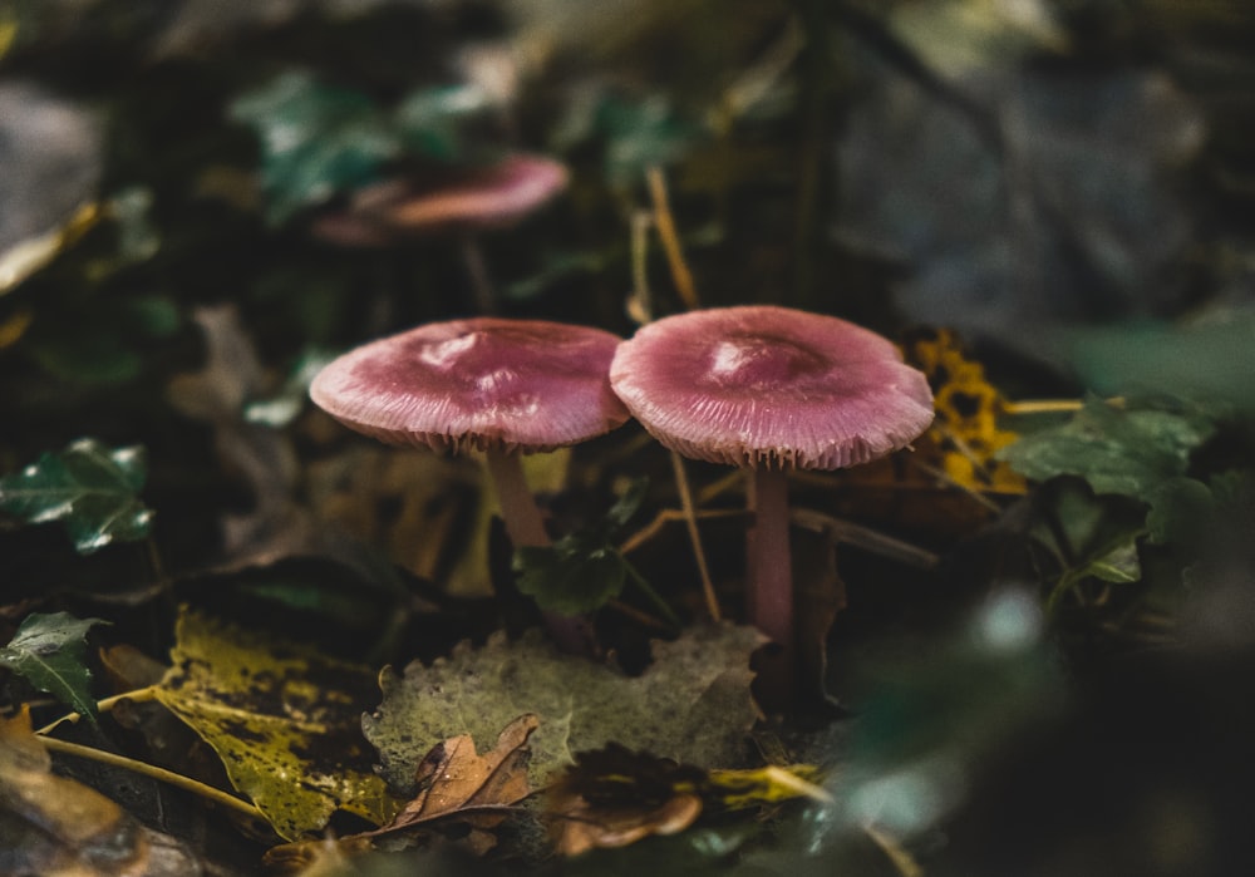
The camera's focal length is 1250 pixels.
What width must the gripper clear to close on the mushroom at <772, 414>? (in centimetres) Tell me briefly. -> Close to 4.0 cm.
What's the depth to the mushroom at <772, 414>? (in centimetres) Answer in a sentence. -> It's about 15.2 cm away.
